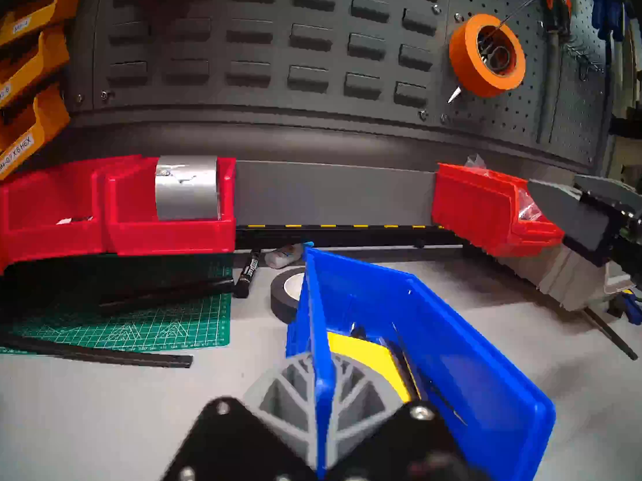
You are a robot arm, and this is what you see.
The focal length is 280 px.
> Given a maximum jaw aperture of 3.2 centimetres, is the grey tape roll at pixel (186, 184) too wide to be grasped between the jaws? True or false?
true
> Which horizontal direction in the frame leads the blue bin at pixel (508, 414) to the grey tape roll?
left
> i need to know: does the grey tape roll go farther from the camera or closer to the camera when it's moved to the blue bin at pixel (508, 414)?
closer
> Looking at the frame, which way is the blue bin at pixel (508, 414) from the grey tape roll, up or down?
down
